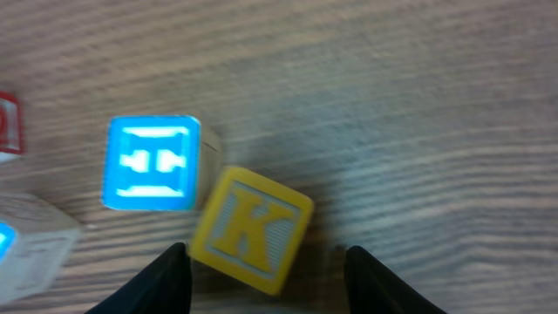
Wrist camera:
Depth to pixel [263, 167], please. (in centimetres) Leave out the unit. 11.8
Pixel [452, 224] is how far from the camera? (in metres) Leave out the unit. 0.108
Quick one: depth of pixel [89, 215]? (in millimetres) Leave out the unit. 120
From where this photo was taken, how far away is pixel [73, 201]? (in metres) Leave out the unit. 0.122
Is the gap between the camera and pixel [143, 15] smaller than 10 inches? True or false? True.
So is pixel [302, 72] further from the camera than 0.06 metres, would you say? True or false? True.
